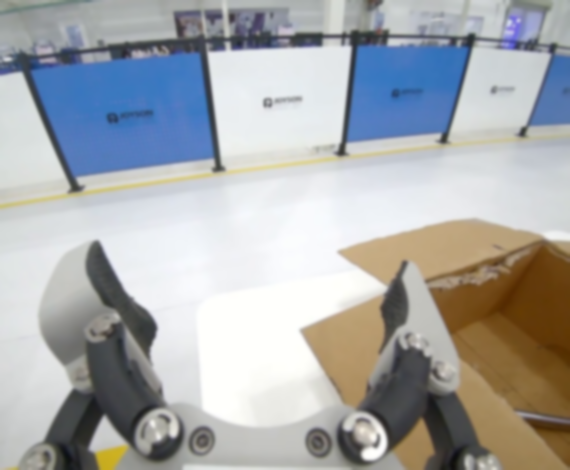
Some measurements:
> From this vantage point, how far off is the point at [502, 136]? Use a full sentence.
The point at [502, 136] appears at a camera distance of 4.10m.
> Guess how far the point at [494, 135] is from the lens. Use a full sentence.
The distance from the camera to the point at [494, 135] comes out to 4.08m.
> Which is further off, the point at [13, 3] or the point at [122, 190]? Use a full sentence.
Of the pair the point at [13, 3] and the point at [122, 190], the one farther out is the point at [13, 3].
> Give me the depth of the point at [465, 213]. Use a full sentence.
The depth of the point at [465, 213] is 2.24m.
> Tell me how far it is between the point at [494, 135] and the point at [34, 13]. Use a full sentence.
The Euclidean distance from the point at [494, 135] to the point at [34, 13] measures 9.66m.
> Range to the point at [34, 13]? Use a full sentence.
The range from the camera to the point at [34, 13] is 5.63m.
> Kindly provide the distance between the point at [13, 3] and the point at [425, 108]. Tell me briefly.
Straight-line distance, the point at [13, 3] to the point at [425, 108]: 8.90m.
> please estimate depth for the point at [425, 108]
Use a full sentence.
The scene depth at the point at [425, 108] is 3.33m.
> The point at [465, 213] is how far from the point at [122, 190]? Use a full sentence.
The real-world distance between the point at [122, 190] and the point at [465, 213] is approximately 2.94m.
